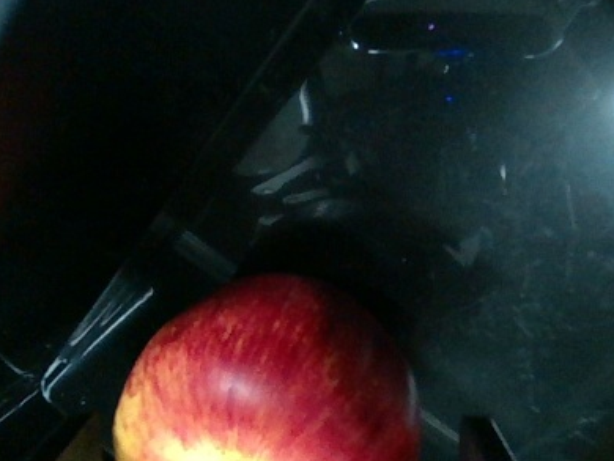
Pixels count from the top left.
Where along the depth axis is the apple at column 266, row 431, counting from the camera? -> Approximately 12.4 centimeters
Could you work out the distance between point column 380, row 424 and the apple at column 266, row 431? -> Approximately 2.4 centimeters
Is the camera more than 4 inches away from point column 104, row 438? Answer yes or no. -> Yes
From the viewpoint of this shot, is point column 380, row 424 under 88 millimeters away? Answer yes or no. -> No
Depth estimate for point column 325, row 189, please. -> Approximately 17.1 centimeters
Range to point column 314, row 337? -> Approximately 13.5 centimeters
